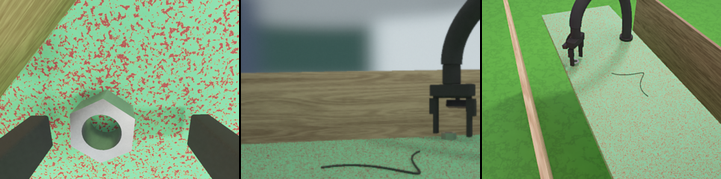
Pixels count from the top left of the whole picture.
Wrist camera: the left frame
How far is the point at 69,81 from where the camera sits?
0.316 feet

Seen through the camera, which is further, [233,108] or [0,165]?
[233,108]

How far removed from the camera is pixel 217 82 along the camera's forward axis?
0.093 m

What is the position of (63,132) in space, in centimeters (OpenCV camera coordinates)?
(-4.4, 3.4, 10.8)

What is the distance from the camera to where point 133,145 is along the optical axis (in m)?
0.109

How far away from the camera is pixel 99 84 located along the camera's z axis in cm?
9.6

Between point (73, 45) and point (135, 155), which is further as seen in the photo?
point (135, 155)

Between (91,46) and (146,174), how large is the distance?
0.111m

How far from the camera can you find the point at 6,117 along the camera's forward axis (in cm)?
10.6

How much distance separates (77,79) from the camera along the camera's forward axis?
0.096 m

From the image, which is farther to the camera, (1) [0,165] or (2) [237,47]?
(2) [237,47]

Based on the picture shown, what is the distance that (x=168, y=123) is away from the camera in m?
0.102

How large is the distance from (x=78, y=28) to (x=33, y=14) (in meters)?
0.402

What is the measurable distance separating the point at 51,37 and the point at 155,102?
8.2cm

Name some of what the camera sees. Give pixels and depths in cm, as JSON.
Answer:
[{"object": "nut", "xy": [98, 138], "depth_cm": 9.6}]

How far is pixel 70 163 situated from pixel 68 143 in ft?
0.065

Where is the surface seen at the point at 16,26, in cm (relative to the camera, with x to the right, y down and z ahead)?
(-27.7, -16.9, 36.6)

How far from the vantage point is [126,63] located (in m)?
0.092
